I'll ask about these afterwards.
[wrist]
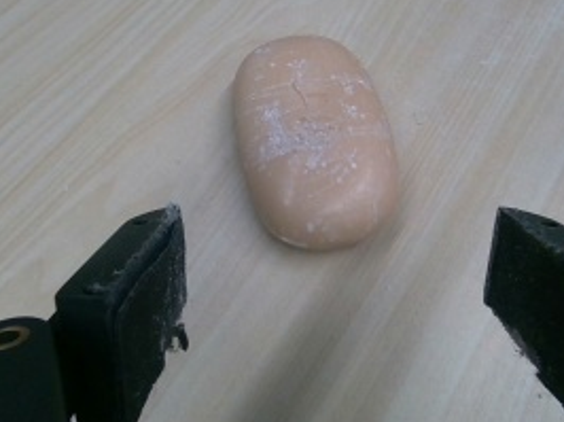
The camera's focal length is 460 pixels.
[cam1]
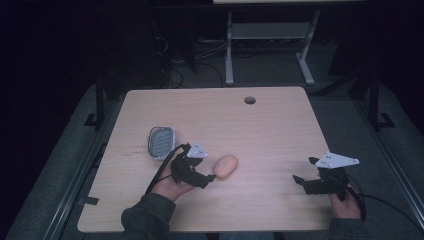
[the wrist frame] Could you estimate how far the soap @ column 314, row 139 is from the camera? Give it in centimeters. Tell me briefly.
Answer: It's about 16.2 centimetres away.
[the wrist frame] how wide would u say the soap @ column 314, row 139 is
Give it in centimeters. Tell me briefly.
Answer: 5.6 centimetres wide.
